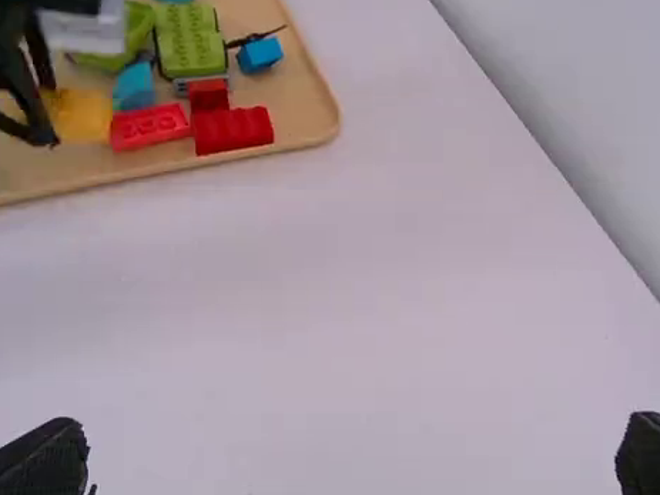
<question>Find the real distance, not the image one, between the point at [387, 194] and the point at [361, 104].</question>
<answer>About 10.9 cm.</answer>
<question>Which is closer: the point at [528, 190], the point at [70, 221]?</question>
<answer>The point at [70, 221].</answer>
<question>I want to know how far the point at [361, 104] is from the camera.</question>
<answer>About 52.4 cm.</answer>
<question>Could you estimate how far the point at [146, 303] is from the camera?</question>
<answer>About 38.7 cm.</answer>
